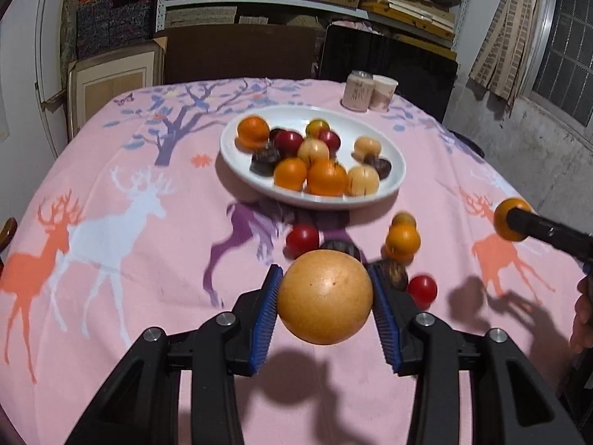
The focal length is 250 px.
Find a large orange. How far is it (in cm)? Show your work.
Location: (327, 177)
Edge pixels: (307, 176), (347, 179)
Apparent span = √((347 − 307)² + (179 − 176)²) = 40 px
Real span ≈ 4.3 cm
Distance from the camera = focal length × real span / apparent span = 250 × 4.3 / 40 = 26.9 cm
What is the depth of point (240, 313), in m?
0.08
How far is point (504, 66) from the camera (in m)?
1.02
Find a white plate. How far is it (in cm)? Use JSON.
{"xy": [290, 117], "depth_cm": 41.1}
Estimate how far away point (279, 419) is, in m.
0.12
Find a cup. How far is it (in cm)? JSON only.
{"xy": [384, 84], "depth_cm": 54.1}
